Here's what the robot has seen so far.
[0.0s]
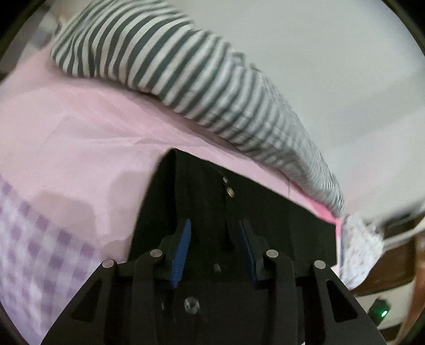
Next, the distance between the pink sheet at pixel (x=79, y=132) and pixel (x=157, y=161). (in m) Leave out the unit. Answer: 0.122
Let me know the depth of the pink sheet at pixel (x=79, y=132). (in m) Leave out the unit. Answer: 0.158
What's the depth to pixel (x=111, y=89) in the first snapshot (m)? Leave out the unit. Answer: 0.157
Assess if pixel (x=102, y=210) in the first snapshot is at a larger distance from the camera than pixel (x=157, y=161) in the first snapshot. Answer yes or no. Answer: No
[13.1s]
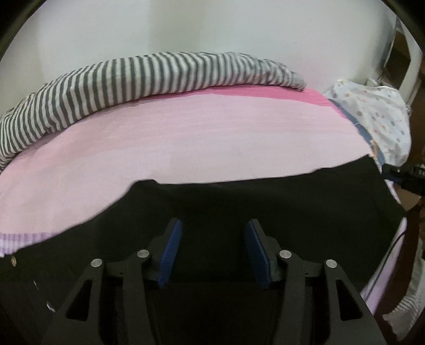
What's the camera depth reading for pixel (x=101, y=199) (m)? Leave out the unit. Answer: 0.166
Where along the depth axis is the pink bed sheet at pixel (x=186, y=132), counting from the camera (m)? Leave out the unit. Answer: 0.249
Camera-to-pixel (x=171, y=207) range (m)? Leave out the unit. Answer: 0.143
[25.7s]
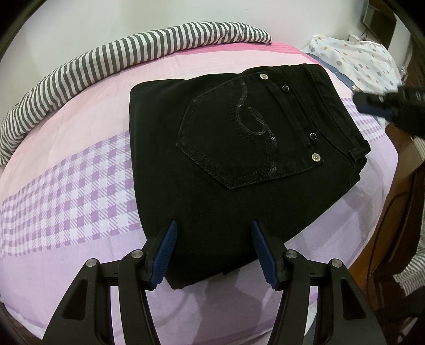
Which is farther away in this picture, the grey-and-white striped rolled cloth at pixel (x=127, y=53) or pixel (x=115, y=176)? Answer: grey-and-white striped rolled cloth at pixel (x=127, y=53)
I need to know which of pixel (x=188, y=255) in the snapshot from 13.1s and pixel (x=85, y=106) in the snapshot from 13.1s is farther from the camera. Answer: pixel (x=85, y=106) in the snapshot from 13.1s
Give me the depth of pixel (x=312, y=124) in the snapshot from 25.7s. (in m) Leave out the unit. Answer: 0.167
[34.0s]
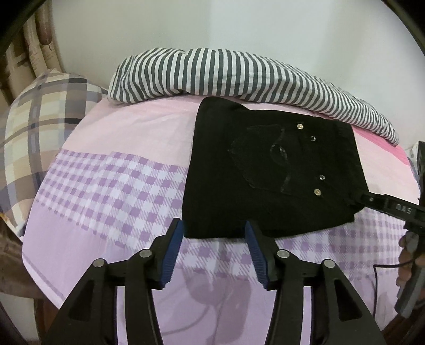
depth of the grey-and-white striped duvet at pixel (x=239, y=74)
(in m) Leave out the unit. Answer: 0.278
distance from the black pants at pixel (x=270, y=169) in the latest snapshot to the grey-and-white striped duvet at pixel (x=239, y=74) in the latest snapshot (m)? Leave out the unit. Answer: 0.211
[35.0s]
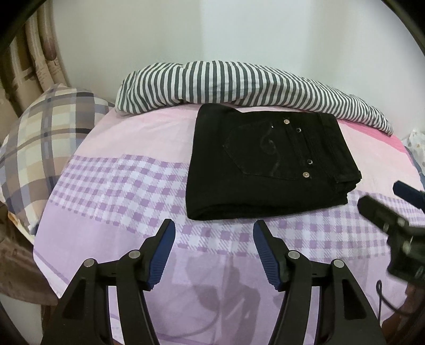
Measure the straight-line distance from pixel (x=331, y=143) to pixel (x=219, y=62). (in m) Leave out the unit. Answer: 0.328
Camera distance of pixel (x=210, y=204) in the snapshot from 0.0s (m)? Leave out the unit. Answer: 0.230
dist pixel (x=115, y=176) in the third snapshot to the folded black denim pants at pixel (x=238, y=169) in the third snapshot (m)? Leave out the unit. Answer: 0.140
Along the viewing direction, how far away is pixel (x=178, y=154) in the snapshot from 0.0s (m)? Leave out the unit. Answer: 0.216
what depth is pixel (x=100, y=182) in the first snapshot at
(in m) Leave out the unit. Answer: 0.170
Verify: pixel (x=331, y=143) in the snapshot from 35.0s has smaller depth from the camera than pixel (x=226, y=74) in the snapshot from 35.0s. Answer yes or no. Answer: Yes
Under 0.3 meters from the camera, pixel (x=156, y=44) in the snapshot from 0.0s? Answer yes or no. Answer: Yes
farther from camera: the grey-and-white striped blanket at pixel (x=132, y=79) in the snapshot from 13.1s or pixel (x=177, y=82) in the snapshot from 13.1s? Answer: pixel (x=177, y=82) in the snapshot from 13.1s
